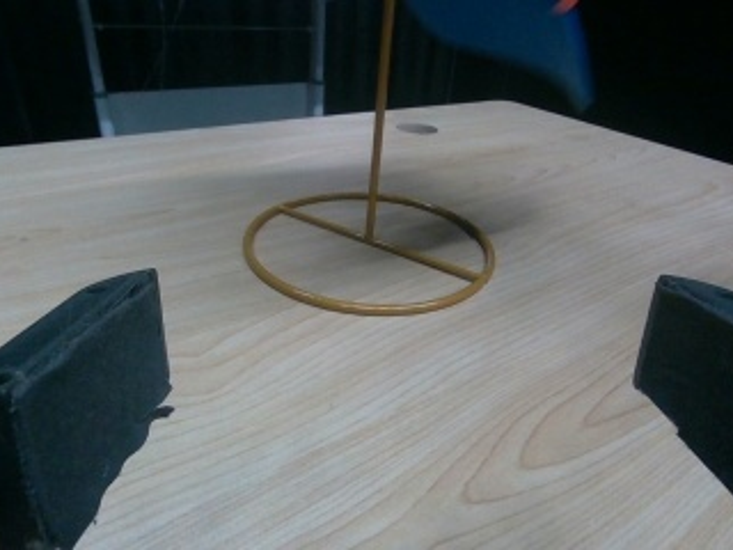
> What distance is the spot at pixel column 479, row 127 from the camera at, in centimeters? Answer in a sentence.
The spot at pixel column 479, row 127 appears at a camera distance of 62.2 cm.
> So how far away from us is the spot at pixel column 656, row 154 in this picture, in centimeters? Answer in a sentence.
The photo places the spot at pixel column 656, row 154 at a depth of 56.9 cm.
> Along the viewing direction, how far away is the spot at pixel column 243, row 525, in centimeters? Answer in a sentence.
The spot at pixel column 243, row 525 appears at a camera distance of 15.6 cm.
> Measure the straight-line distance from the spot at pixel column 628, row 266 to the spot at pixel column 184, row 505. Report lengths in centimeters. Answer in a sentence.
Measured point to point, the spot at pixel column 628, row 266 and the spot at pixel column 184, row 505 are 29.7 cm apart.
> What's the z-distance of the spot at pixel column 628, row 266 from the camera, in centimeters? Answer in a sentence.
The distance between the camera and the spot at pixel column 628, row 266 comes out to 32.8 cm.
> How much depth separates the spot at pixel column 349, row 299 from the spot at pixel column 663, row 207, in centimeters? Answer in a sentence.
In this image, the spot at pixel column 663, row 207 is behind the spot at pixel column 349, row 299 by roughly 15.8 cm.
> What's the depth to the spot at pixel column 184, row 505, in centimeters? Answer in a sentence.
Seen from the camera, the spot at pixel column 184, row 505 lies at a depth of 16.0 cm.
